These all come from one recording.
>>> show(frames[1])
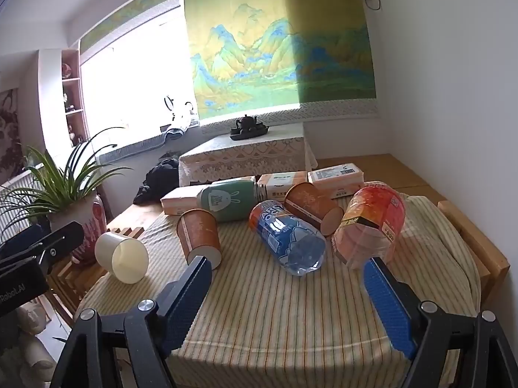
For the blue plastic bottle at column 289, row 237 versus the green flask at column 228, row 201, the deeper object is the green flask.
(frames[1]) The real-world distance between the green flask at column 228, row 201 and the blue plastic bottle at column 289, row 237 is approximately 18.4 cm.
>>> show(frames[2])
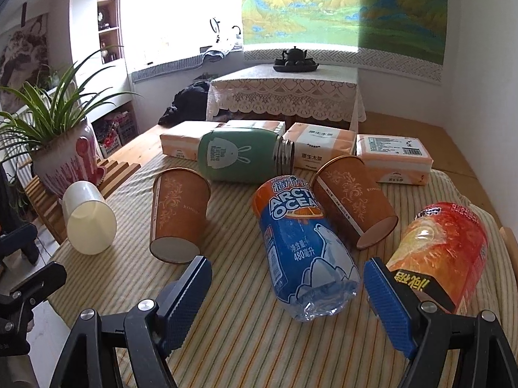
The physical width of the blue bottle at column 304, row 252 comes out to 5.6 cm.
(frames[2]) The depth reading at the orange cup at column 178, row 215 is 19.8 cm.
